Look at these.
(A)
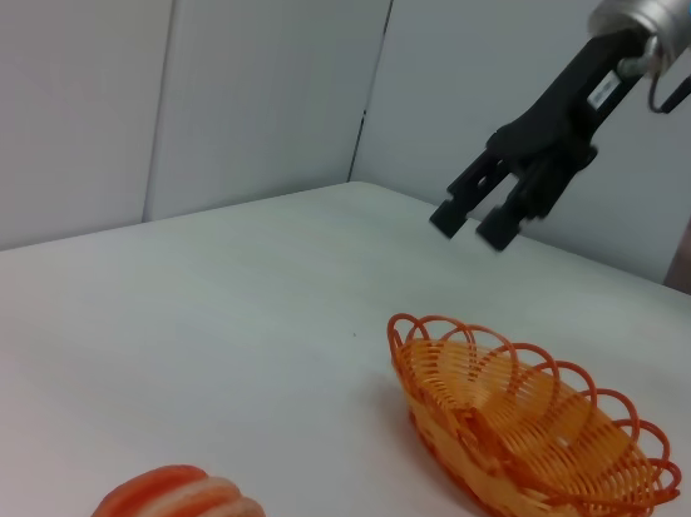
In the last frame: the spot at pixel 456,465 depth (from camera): 0.365 m.
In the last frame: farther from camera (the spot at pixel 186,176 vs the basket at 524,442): The spot at pixel 186,176.
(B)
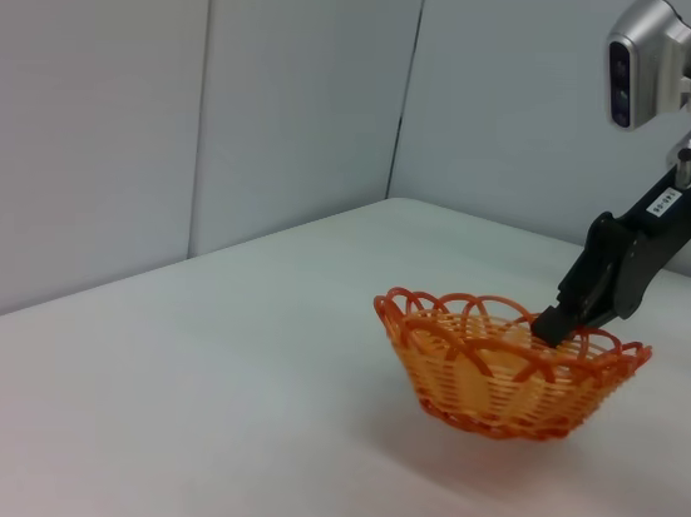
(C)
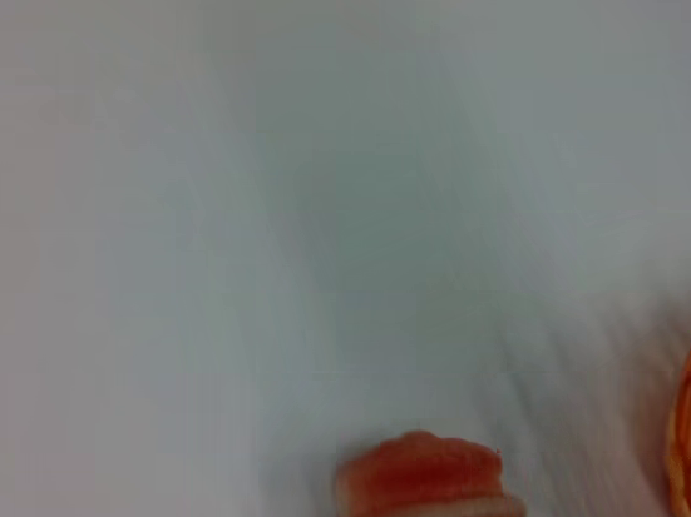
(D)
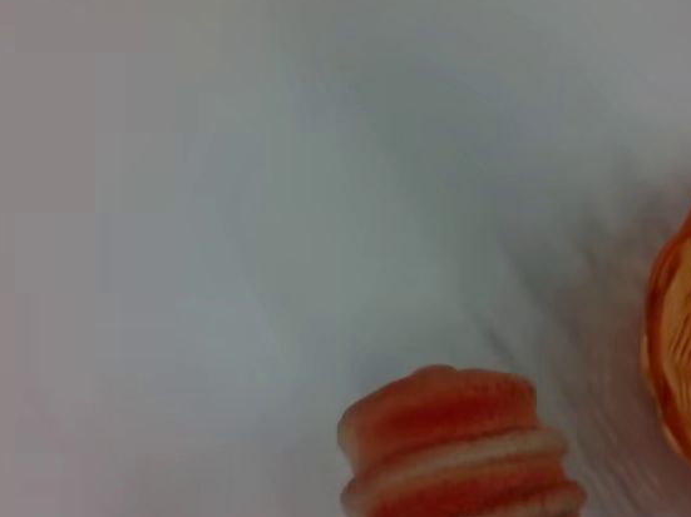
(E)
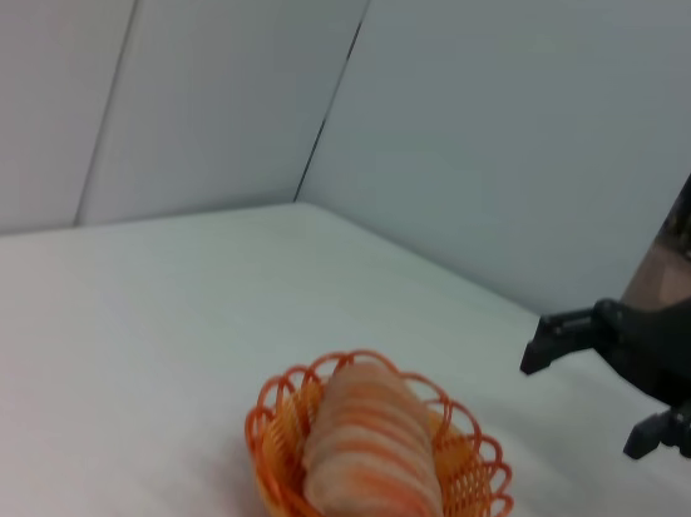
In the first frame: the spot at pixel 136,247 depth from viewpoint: 0.571 m.
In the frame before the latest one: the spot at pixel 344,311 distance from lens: 0.269 m.
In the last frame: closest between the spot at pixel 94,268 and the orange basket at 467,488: The orange basket at 467,488.
